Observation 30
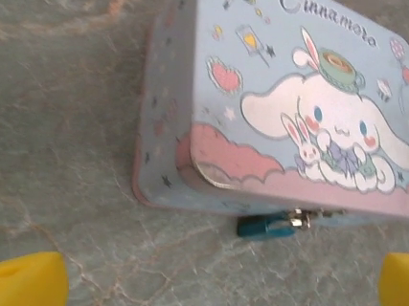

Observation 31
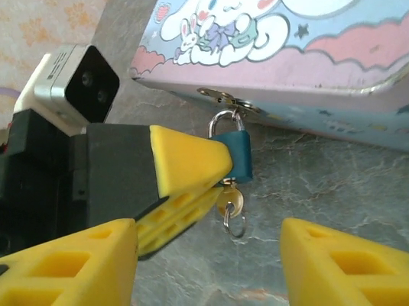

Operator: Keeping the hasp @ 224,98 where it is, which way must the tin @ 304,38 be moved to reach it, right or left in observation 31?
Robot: Left.
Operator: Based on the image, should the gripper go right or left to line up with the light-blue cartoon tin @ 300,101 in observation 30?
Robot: Right.
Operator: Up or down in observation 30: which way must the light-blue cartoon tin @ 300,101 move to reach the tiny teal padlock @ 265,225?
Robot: Down.
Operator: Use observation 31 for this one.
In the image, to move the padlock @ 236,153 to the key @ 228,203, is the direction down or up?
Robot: Down.
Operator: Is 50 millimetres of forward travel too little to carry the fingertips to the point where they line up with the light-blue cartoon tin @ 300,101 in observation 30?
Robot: Yes.
